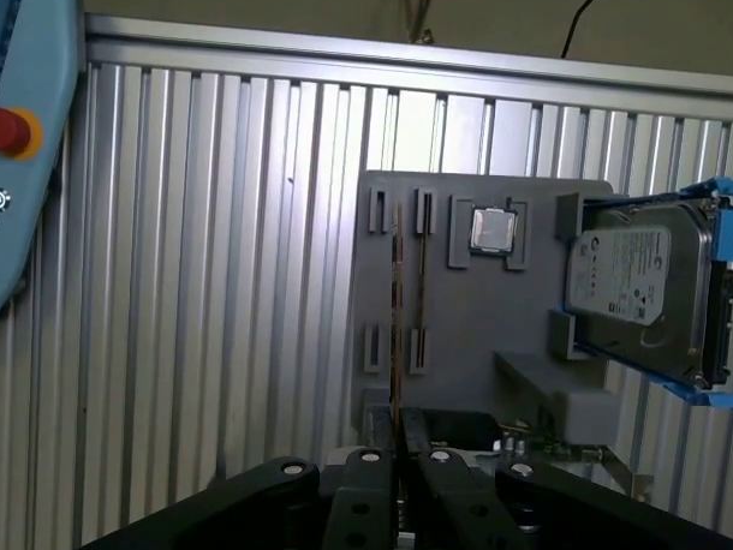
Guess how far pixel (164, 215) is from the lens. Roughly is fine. 38cm
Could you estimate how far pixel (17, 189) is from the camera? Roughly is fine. 34cm
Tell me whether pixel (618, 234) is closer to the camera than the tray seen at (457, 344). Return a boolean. True
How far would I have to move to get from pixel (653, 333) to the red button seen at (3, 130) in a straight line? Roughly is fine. 44cm
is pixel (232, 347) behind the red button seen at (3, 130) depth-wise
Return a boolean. True
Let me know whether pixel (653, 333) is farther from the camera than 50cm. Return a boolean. False
